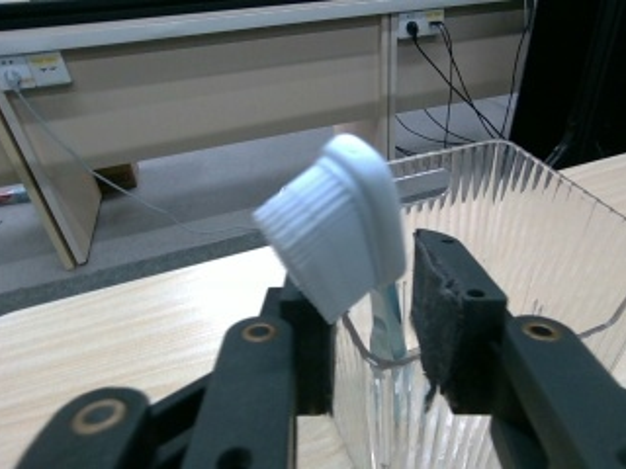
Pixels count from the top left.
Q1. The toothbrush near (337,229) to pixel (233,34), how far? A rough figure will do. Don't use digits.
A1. One hundred forty-one centimetres.

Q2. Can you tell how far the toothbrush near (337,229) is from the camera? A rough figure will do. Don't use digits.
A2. Seven centimetres.

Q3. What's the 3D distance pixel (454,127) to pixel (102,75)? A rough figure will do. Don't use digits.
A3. One hundred thirty centimetres.

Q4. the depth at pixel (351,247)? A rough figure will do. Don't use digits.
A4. Seven centimetres.

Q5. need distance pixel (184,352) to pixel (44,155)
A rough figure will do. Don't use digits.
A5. One hundred thirty-six centimetres.

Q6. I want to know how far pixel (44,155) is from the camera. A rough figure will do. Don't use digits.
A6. One hundred thirty-five centimetres.

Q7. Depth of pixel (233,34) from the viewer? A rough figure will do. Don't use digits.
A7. One hundred thirty-two centimetres.

